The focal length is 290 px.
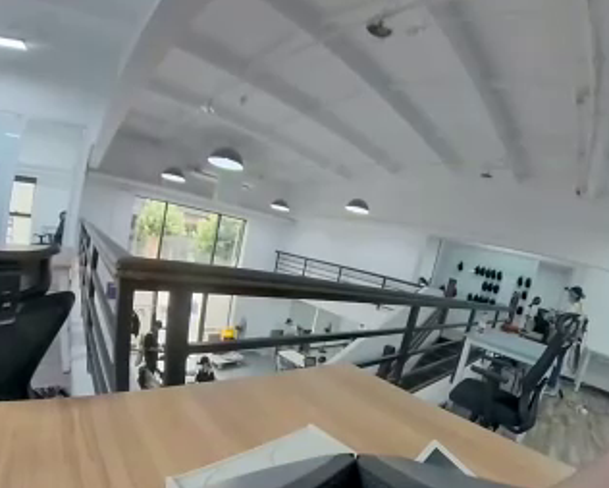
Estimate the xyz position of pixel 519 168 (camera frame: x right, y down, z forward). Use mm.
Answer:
(3806, -1576, 4560)

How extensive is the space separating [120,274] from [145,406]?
31.5 cm

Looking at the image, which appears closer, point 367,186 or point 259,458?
point 259,458

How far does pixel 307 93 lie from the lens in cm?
475.7

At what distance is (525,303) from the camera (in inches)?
183.90

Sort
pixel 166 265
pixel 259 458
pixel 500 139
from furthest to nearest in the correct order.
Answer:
pixel 500 139
pixel 166 265
pixel 259 458

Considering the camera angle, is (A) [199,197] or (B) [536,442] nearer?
(B) [536,442]

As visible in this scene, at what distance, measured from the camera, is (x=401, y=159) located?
6.137m

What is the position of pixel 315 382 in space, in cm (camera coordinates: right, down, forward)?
(2.2, 39.2, 77.0)

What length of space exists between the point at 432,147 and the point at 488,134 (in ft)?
3.387

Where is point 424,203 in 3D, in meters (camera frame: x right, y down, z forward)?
(2.482, -0.926, 5.900)

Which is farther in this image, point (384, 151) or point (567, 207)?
point (384, 151)

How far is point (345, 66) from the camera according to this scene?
152.55 inches

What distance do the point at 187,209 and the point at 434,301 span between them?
19.707ft

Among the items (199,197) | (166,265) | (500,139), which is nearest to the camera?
(166,265)

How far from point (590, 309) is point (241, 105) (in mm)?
7242

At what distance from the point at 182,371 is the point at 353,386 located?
51.2cm

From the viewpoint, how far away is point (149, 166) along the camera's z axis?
252.98 inches

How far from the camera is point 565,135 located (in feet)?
10.539

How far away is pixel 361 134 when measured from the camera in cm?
561.1

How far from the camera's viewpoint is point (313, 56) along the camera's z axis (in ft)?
12.581

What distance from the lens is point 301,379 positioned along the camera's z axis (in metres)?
0.783

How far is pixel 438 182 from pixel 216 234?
194.71 inches
